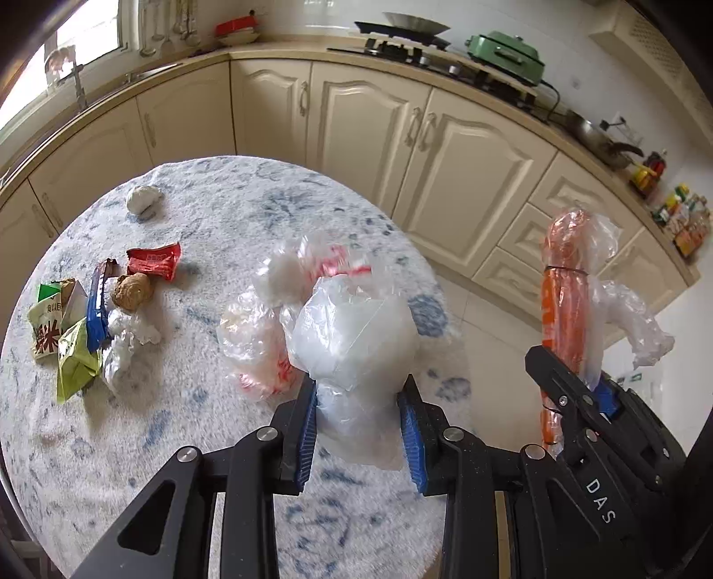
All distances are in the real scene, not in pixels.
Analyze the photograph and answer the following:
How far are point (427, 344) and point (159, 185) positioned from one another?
0.395m

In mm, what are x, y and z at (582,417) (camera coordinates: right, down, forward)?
(96, 45, 81)

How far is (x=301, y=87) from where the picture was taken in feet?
2.331

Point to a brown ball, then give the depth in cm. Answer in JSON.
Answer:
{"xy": [132, 290], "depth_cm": 17.8}

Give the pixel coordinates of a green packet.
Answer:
(77,360)

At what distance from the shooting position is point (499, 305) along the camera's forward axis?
114.8cm

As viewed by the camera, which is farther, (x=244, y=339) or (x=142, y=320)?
(x=142, y=320)

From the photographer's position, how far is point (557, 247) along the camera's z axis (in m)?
0.130

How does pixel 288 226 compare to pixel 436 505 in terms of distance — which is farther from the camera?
pixel 288 226

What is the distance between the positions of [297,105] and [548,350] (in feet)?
3.471

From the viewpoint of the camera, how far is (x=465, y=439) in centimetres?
7.4

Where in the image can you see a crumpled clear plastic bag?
[352,339]

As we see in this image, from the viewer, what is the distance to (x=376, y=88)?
0.639 meters

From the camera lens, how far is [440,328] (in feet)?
0.763

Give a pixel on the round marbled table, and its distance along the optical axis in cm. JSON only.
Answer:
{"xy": [223, 428], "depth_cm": 16.8}

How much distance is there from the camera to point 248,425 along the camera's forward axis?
17.3 centimetres

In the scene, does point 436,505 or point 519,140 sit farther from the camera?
point 519,140

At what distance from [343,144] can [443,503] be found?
1.029 m

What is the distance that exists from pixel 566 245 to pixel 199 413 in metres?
0.270

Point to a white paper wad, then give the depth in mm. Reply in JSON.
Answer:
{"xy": [142, 198], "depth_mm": 240}

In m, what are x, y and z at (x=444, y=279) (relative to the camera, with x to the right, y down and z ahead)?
(0.389, -0.143, 1.178)

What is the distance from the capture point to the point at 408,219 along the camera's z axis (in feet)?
3.365

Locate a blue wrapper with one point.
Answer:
(96, 307)
